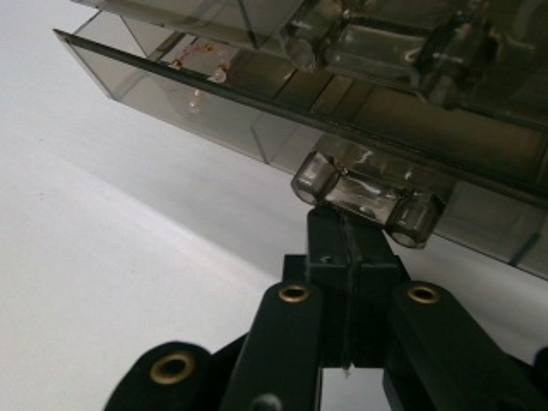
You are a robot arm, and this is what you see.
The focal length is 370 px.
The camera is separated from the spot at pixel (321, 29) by 6.3 cm.
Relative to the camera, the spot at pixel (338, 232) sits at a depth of 8.7 cm.
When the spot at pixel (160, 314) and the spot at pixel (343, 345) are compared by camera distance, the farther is the spot at pixel (160, 314).
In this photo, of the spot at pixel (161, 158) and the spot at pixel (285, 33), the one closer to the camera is the spot at pixel (285, 33).
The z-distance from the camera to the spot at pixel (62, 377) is 14.3 cm.
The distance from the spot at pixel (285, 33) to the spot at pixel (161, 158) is 13.0 cm.
